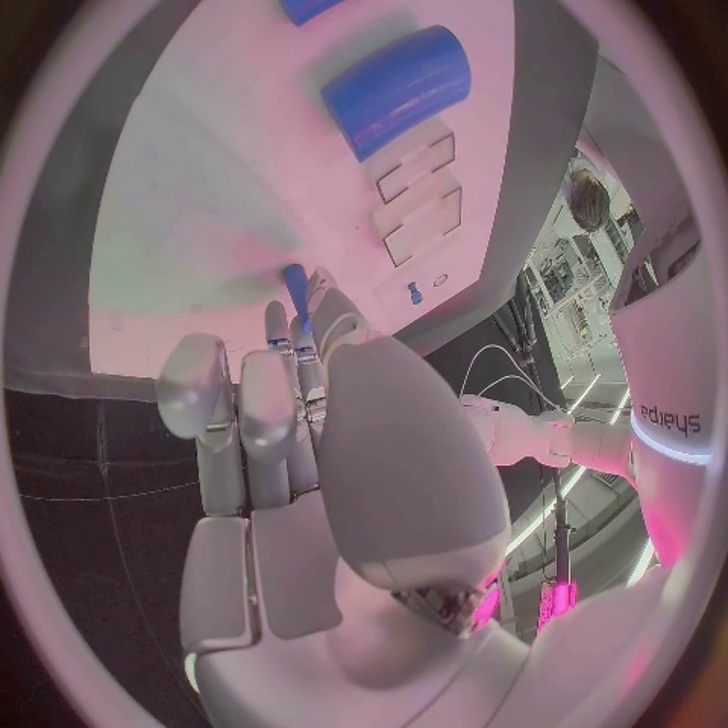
Which has more distance from the camera: the spot at (244,229) or the small blue peg seen at (296,293)? The small blue peg seen at (296,293) is more distant.
closer to camera: the spot at (225,173) or the spot at (522,319)? The spot at (225,173).
How far back from the lens is the spot at (452,376), in millimetres? Roughly is fine. I'd say 713 millimeters.
Please report the distance between the lens and the spot at (392,194). Answer in millimetres. Roughly is fine. Close to 113 millimeters.
